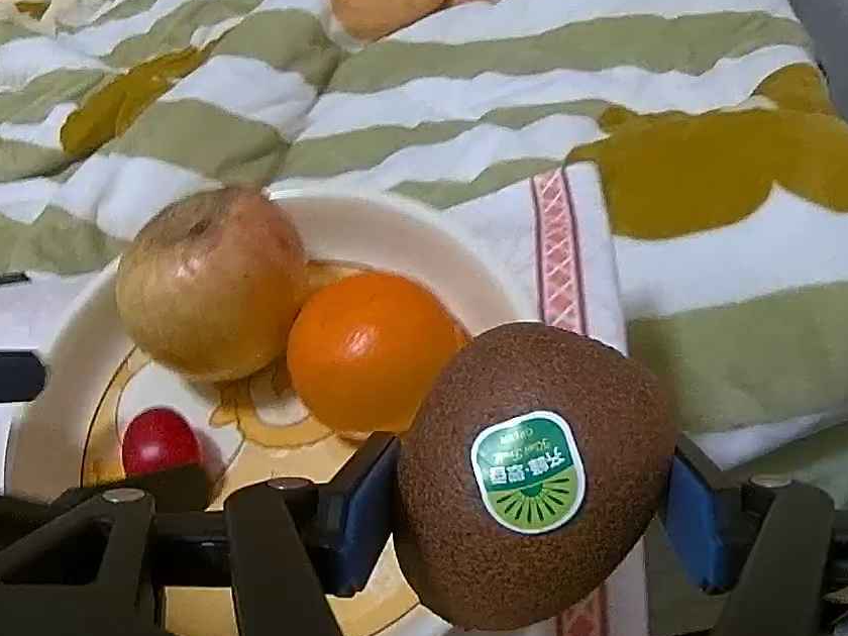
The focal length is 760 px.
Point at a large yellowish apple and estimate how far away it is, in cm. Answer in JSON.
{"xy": [212, 283], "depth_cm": 23.2}
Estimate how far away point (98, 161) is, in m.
0.594
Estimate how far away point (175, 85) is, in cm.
67.8
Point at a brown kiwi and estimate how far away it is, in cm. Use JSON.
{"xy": [499, 552], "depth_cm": 11.4}
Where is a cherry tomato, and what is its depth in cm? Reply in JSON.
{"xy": [156, 442], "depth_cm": 23.0}
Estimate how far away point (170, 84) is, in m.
0.677
